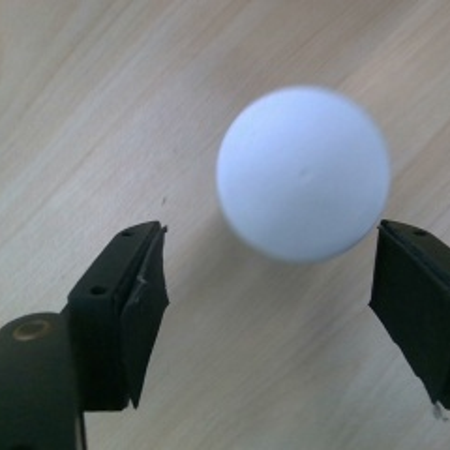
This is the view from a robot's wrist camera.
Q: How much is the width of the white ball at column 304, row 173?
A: About 4cm.
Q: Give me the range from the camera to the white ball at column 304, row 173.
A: About 9cm.
